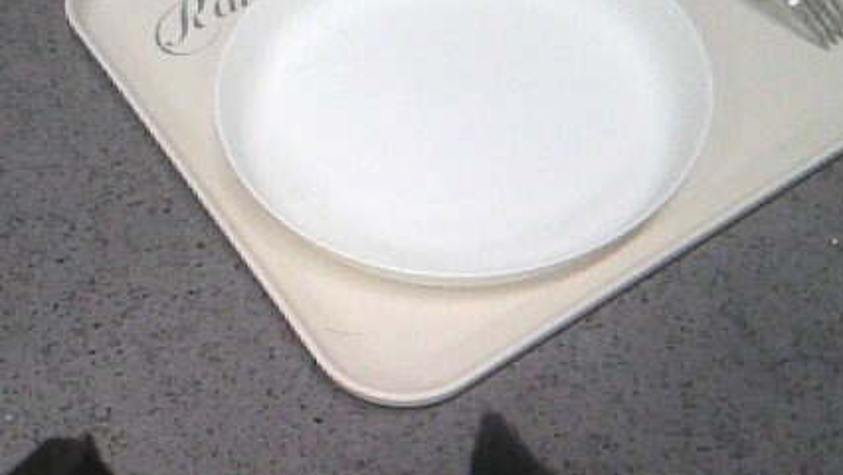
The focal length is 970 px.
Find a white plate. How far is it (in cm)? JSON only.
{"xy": [464, 101], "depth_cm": 38.3}
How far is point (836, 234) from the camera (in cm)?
33.4
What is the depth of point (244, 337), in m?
0.339
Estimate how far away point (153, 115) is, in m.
0.395
